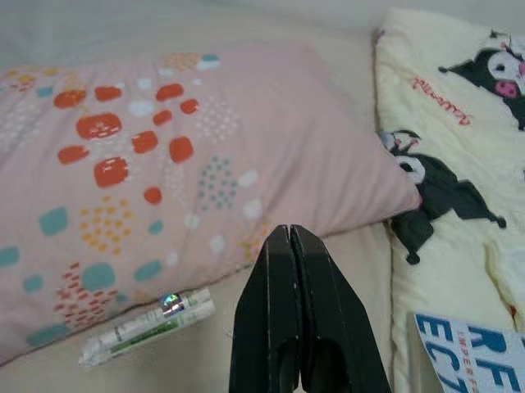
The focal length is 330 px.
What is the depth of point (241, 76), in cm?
46.8
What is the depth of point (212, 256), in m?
0.387
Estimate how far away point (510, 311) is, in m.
0.427
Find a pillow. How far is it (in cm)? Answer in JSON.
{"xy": [150, 171], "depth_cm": 37.3}
